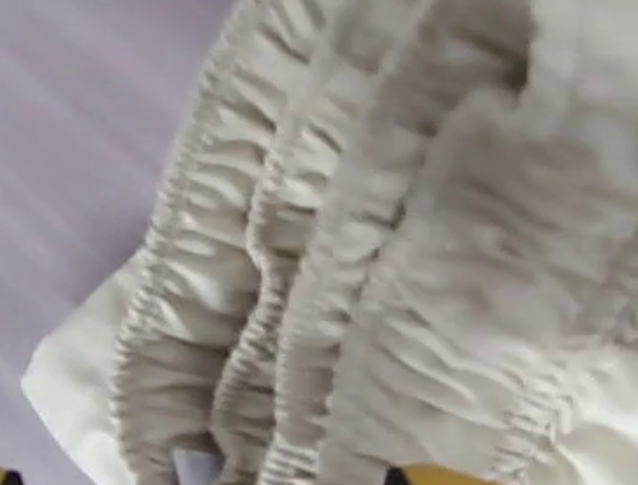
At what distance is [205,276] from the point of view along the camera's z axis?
155mm

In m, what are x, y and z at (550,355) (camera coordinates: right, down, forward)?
(0.040, 0.020, 0.121)

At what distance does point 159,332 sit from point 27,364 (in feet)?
0.279

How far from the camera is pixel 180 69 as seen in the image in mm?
175

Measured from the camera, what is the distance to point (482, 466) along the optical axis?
132 mm

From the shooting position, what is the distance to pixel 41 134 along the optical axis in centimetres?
19.3

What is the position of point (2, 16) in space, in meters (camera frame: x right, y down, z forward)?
(-0.087, -0.061, 0.185)

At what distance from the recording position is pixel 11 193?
20.3cm

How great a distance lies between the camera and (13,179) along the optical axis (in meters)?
0.201

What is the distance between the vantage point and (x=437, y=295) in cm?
12.0

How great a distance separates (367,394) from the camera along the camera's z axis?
0.419 feet

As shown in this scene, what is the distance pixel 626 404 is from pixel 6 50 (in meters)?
0.177

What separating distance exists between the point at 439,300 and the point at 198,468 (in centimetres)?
8.0
